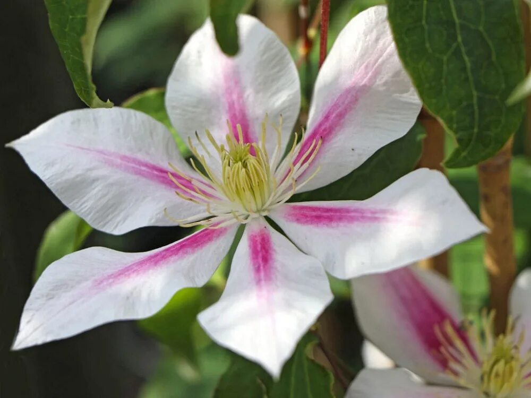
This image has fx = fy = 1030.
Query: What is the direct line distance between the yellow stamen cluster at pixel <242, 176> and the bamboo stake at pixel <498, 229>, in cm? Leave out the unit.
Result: 10.4
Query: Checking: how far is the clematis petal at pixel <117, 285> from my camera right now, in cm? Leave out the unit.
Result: 28.0
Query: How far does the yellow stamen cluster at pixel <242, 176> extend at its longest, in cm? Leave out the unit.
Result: 5.0
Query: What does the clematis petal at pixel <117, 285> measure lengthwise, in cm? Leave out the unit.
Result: 6.1
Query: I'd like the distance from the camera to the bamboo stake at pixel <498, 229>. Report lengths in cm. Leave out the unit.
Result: 36.4
